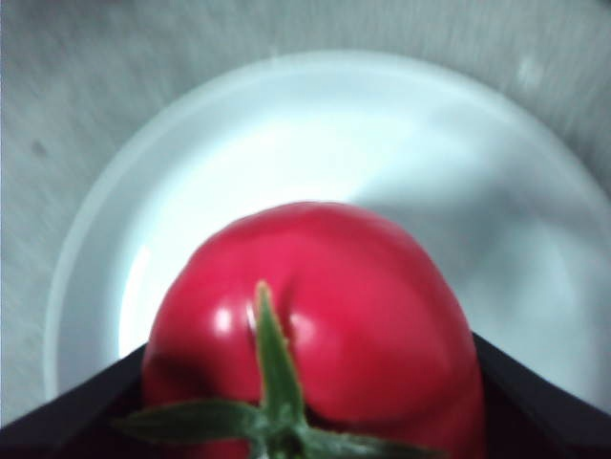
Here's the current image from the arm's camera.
Of the tomato @ (315, 325) and the plate @ (286, 124), the more remote from the camera is the plate.
The z-distance from the camera to the surface at (231, 373) is 3.3 inches.
For the surface at (324, 131) versus the surface at (230, 429), the deeper object is the surface at (324, 131).
